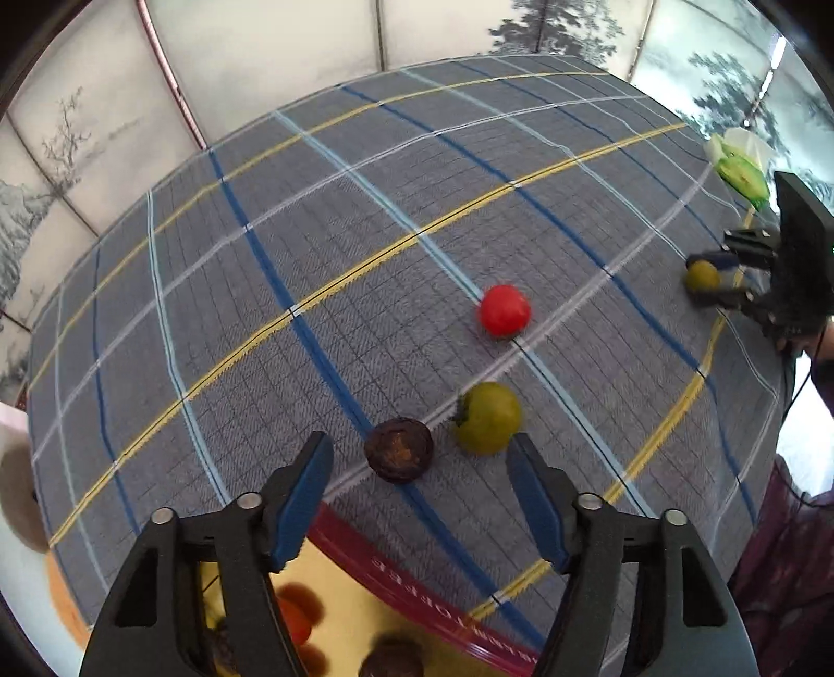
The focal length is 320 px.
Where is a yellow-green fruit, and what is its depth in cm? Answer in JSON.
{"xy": [489, 417], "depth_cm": 14.5}
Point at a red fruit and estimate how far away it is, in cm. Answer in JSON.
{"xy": [504, 310], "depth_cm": 17.4}
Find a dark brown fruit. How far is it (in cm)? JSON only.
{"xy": [399, 451], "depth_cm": 15.0}
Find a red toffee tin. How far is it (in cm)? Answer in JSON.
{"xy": [406, 592], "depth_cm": 11.7}
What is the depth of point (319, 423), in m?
0.18
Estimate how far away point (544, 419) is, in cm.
17.5
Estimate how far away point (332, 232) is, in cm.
22.7
